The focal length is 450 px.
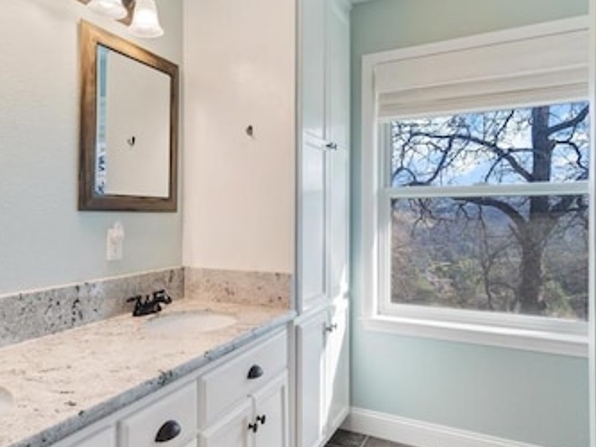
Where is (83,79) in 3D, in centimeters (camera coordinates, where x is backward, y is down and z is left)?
(-147, -51, 77)

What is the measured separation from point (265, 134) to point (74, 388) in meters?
1.32

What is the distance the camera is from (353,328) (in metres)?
2.67

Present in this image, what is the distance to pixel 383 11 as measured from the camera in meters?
2.61

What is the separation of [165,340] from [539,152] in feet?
6.70

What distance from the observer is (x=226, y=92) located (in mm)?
2012

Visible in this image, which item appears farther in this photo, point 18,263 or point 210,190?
point 210,190

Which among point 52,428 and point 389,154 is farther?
point 389,154

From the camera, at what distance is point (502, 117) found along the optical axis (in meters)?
2.50

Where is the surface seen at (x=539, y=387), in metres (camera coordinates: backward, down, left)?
(-2.39, 0.78, -1.11)

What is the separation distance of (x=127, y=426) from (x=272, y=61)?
1.53 meters

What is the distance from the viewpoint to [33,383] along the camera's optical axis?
37.4 inches

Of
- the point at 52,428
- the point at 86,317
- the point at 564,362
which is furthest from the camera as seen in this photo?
the point at 564,362

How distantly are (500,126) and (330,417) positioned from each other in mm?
1722

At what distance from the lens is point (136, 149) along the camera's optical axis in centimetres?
176

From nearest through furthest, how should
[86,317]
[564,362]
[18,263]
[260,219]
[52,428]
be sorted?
[52,428] < [18,263] < [86,317] < [260,219] < [564,362]

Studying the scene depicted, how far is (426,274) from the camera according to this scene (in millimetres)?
2633

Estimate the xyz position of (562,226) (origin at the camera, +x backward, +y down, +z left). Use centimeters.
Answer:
(-242, 1, -122)

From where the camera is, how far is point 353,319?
2.67 metres

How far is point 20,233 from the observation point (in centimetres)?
126

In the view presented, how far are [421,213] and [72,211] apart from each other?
1.86 m

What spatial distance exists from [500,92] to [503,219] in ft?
2.07

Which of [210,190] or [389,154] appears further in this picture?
[389,154]
